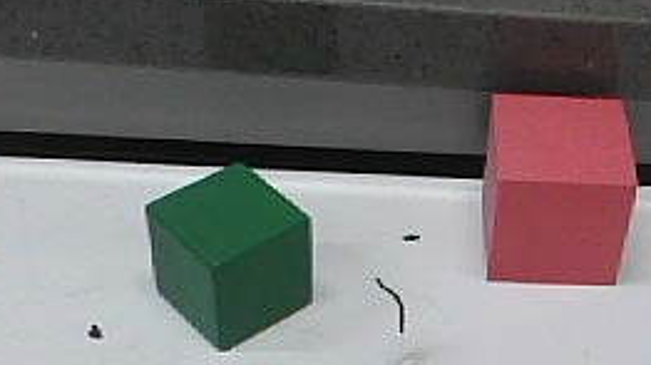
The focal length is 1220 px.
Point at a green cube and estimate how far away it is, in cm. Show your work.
Pixel: (229, 242)
Edges: (197, 182), (268, 324)
Size in the image = sqrt((268 - 197)^2 + (324 - 182)^2) = 159 px
Actual size: about 6.5 cm
Depth = focal length * actual size / size in the image = 1220 * 6.5 / 159 = 49.9 cm
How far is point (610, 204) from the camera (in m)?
0.513
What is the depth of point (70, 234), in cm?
54.2
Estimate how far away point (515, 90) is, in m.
0.561
